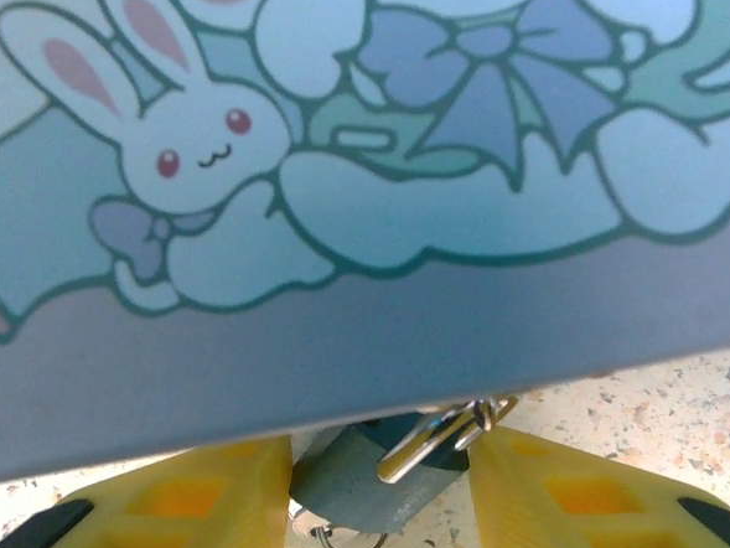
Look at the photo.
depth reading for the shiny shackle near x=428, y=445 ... 7.6 cm.
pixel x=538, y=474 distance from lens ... 7.0 cm.
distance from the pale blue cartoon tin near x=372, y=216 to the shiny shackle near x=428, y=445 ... 5.1 cm.
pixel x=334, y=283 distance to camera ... 3.6 cm.
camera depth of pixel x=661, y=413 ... 10.4 cm.
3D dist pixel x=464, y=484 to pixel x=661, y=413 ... 4.6 cm.
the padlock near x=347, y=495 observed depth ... 8.6 cm.
